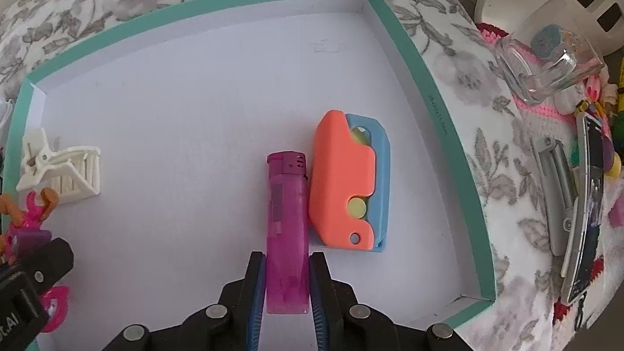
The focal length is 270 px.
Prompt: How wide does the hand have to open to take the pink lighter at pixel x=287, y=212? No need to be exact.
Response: ~2 cm.

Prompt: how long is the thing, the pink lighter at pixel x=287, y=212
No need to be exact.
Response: ~8 cm.

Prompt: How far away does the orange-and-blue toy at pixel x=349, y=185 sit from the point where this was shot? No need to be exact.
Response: ~13 cm.

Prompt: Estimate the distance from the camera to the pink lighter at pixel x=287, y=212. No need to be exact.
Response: ~13 cm.

